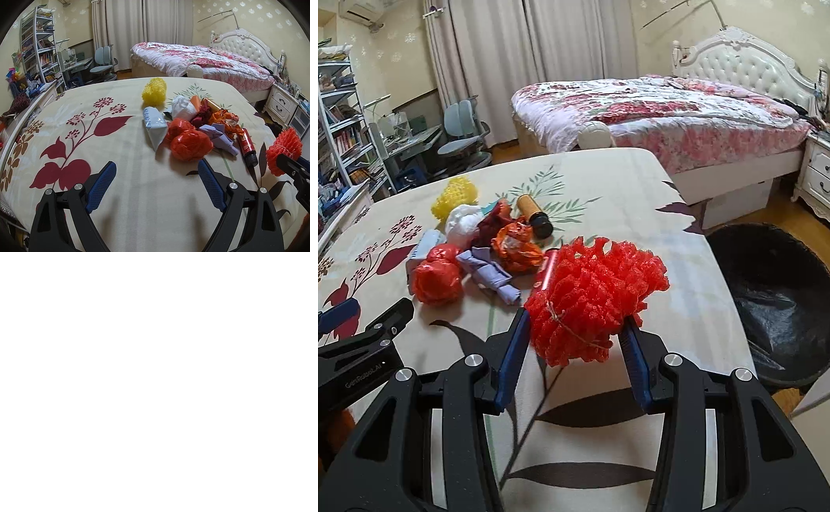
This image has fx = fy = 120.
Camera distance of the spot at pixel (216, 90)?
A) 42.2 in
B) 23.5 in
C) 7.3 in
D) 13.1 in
D)
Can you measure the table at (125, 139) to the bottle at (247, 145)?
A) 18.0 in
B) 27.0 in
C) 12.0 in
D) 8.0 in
D)
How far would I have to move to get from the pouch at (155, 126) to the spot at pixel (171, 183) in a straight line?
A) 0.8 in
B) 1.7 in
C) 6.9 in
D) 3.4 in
D)
